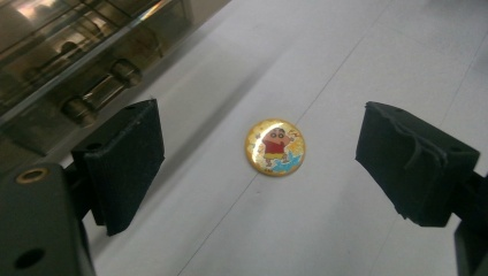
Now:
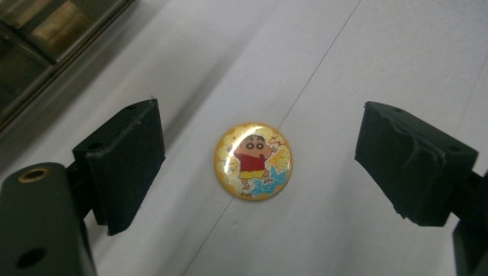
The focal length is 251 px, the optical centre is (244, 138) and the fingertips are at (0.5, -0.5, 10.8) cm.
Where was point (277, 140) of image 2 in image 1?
[294, 133]
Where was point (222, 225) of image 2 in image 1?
[248, 193]
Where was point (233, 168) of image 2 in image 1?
[259, 150]
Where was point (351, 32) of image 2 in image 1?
[354, 60]
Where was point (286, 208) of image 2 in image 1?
[299, 184]
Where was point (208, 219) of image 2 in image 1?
[238, 187]
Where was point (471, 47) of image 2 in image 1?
[448, 78]
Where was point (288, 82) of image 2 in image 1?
[304, 92]
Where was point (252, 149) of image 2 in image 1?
[275, 137]
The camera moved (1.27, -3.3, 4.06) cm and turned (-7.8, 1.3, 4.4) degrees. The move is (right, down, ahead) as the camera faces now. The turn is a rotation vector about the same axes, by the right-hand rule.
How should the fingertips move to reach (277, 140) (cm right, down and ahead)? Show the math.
Same point in image 1: (294, 133)
Lens distortion: small
Without the rotation = (294, 133) rotated by (7.8, -1.3, -4.4) degrees = (287, 95)
Disparity in y = 95 - 140 = -45 px
Pixels from centre = 95 - 138 = -43 px
Depth = (focal length * move down - pixels from centre * move ahead) / disparity = (251 * (-3.3) - (-43) * 4.06) / (-45) = (-828.3 - (-174.58)) / (-45) = -653.72 / (-45) = 14.5 cm
Right of the camera = (x - centre x) * depth / focal length = (277 - 244) * 14.5 / 251 = 1.9 cm
Down from the camera = (y - centre y) * depth / focal length = (140 - 138) * 14.5 / 251 = 0.1 cm
Offset = (right, down, depth) - fingertips = (1.9, 0.1, 14.5) - (0.5, -0.5, 10.8) = (1.4, 0.6, 3.7) cm
Between the fingers? no
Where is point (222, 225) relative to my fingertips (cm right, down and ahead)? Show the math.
Same point in image 1: (248, 193)
Lens distortion: small
Without the rotation = (248, 193) rotated by (7.8, -1.3, -4.4) degrees = (245, 158)
Disparity in y = 158 - 225 = -67 px
Pixels from centre = 158 - 138 = 20 px
Depth = (focal length * move down - pixels from centre * move ahead) / disparity = (251 * (-3.3) - 20 * 4.06) / (-67) = (-828.3 - 81.2) / (-67) = -909.5 / (-67) = 13.6 cm
Right of the camera = (x - centre x) * depth / focal length = (222 - 244) * 13.6 / 251 = -1.2 cm
Down from the camera = (y - centre y) * depth / focal length = (225 - 138) * 13.6 / 251 = 4.7 cm
Offset = (right, down, depth) - fingertips = (-1.2, 4.7, 13.6) - (0.5, -0.5, 10.8) = (-1.7, 5.2, 2.8) cm
Between the fingers? no
